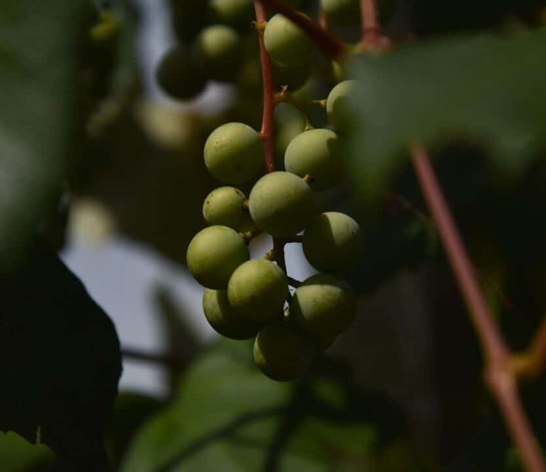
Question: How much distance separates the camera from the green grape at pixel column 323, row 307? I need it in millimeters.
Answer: approx. 308 millimeters

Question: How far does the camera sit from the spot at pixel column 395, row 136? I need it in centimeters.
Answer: approx. 24.4 centimeters

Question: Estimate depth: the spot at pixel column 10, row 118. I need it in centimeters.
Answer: approx. 28.1 centimeters

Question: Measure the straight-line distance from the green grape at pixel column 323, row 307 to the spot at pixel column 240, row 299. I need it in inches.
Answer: approx. 0.8 inches

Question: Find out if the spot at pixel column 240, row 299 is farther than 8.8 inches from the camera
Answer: yes

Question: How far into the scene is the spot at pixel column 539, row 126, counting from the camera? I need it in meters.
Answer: approx. 0.246 meters

